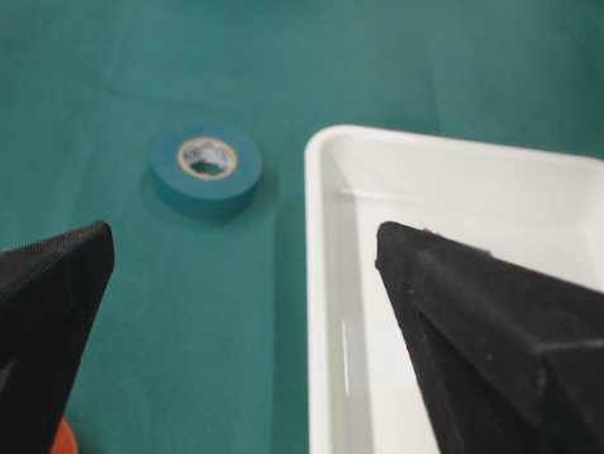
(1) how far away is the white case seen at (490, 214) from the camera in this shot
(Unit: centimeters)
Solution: 54.8 cm
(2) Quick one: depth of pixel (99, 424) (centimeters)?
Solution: 39.4 cm
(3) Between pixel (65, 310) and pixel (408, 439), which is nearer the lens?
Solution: pixel (65, 310)
